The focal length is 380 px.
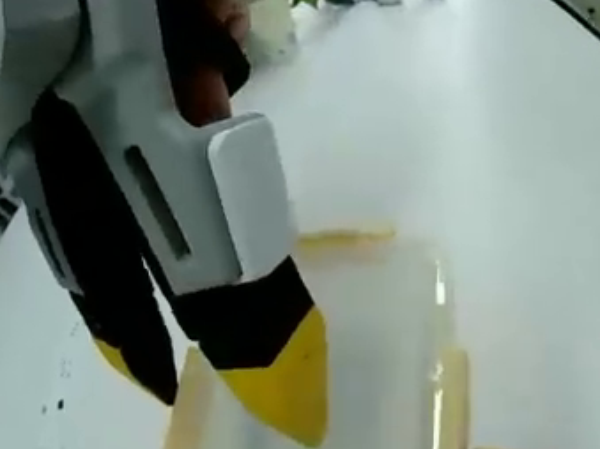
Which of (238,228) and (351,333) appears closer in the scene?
(238,228)

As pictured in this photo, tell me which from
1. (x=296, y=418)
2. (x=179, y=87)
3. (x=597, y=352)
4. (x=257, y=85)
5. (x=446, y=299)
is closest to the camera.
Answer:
(x=179, y=87)

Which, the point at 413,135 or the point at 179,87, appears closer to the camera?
the point at 179,87

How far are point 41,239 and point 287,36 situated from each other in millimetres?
518

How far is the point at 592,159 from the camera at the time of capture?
0.758ft

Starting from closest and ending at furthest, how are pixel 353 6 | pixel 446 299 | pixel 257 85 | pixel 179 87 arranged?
pixel 179 87 < pixel 446 299 < pixel 257 85 < pixel 353 6

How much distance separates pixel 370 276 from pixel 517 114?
0.697 feet

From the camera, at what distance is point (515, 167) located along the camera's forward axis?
25.4 centimetres

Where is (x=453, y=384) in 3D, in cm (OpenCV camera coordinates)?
(8.0, 8.4, 17.3)

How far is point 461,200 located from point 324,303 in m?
0.121

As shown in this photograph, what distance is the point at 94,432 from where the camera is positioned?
0.244 meters

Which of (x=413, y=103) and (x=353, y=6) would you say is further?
(x=353, y=6)

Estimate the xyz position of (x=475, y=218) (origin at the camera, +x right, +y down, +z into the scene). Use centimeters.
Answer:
(11.9, -0.7, 23.8)

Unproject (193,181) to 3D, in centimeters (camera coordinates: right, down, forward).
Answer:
(-2.0, -0.9, 6.9)

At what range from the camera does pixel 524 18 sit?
43.5 centimetres

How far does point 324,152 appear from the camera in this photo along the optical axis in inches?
13.69

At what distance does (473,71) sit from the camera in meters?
0.364

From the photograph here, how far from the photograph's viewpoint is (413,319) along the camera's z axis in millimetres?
208

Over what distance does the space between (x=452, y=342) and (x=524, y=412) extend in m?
0.058

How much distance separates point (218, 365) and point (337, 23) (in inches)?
26.05

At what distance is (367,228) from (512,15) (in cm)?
47.7

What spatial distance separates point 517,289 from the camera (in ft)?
0.633

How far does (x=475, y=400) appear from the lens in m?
0.163
